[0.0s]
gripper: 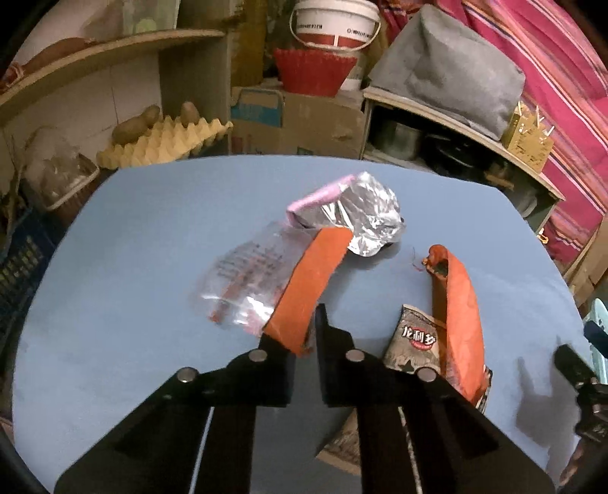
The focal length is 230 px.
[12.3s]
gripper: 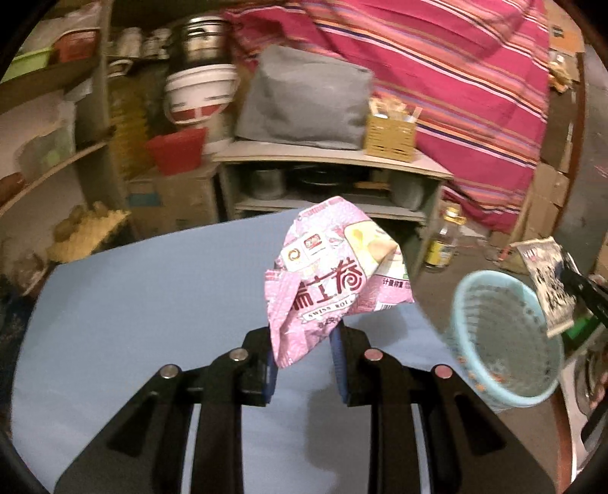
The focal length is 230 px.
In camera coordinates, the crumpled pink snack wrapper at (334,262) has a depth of 10.6 cm.
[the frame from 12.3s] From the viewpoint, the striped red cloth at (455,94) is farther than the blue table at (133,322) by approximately 47.1 cm.
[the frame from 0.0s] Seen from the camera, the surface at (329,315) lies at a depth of 15.4 cm.
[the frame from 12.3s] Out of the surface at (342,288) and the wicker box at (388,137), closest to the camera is the surface at (342,288).
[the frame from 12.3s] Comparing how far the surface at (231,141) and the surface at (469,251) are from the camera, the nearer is the surface at (231,141).
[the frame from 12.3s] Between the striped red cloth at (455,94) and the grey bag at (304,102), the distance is 73.9 cm.
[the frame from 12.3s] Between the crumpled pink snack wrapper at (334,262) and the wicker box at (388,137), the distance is 66.9 cm.
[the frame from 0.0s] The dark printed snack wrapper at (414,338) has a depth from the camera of 13.4 cm.
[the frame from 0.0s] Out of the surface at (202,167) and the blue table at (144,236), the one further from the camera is the surface at (202,167).
